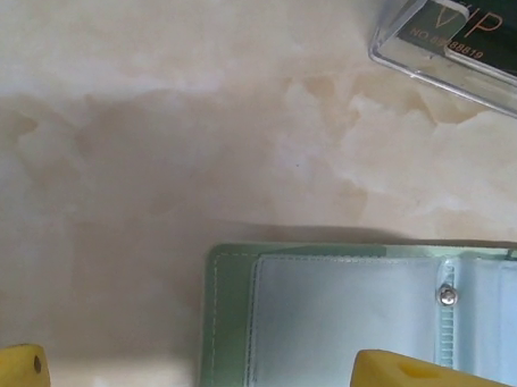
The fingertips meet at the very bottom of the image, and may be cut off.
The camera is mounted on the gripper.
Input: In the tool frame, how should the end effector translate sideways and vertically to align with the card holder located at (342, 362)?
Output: 4.5 centimeters right, 3.5 centimeters down
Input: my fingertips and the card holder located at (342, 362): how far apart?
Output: 6.8 centimeters
